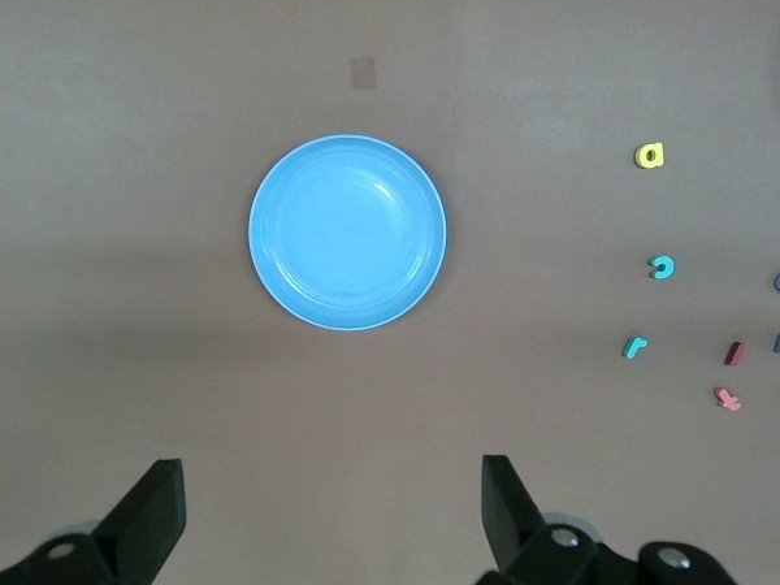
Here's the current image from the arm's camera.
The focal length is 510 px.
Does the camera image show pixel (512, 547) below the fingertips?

yes

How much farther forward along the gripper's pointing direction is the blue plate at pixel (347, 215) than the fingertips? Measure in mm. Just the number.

368

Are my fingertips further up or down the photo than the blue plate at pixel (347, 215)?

down

